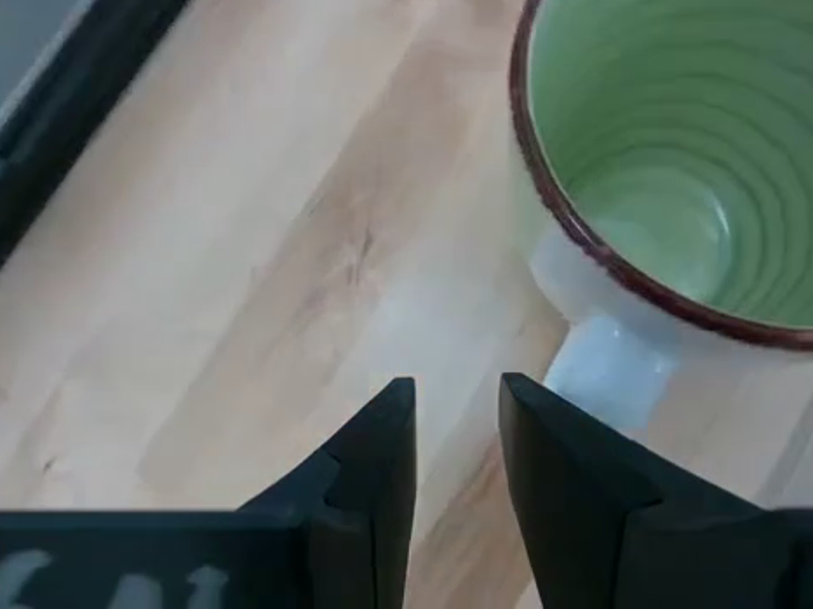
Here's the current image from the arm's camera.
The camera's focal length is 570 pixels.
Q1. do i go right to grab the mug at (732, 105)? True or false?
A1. true

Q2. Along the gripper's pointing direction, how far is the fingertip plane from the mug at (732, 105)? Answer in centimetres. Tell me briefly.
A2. Approximately 5.1 cm.

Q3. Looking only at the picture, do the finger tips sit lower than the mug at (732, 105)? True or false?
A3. True.

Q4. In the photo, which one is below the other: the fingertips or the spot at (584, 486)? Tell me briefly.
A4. The spot at (584, 486) appears below the fingertips in the photo.

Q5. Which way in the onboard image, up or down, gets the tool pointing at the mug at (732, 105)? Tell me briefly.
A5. Up, in its own frame.

